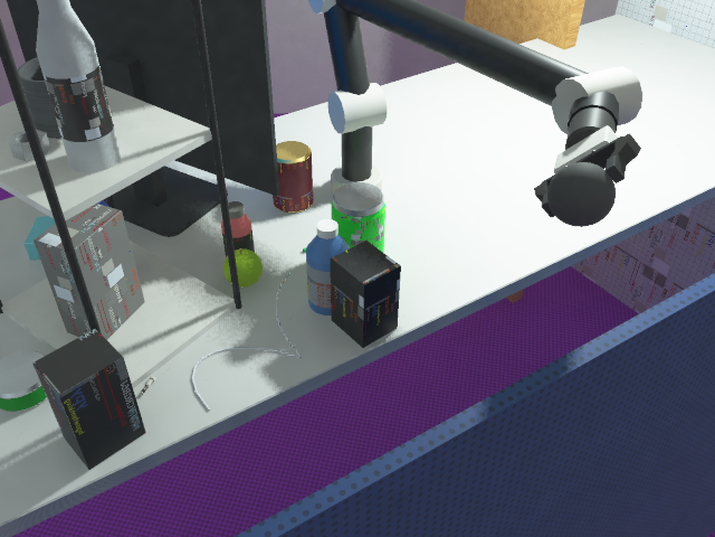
Operator: checking depth order, the can at (16, 382) or the ball at (581, 194) nearer the camera?
Robot: the ball
Operator: how far is it the can at (16, 382) to the ball at (581, 194)
(in centimeters) No need to be exact.
Robot: about 73 centimetres
Operator: Can you tell how far the monitor at (170, 79) is from the camera in centimeters? No need to be exact.
Robot: about 108 centimetres
Operator: What distance separates point (270, 185) from the camera in centimeters? No need to be exact.
Robot: about 110 centimetres
Operator: Depth-wise, which is further back, point (389, 311) or point (314, 406)?
Robot: point (314, 406)
Operator: Camera distance of point (521, 300) in centimeters? No need to be exact.
Robot: about 239 centimetres
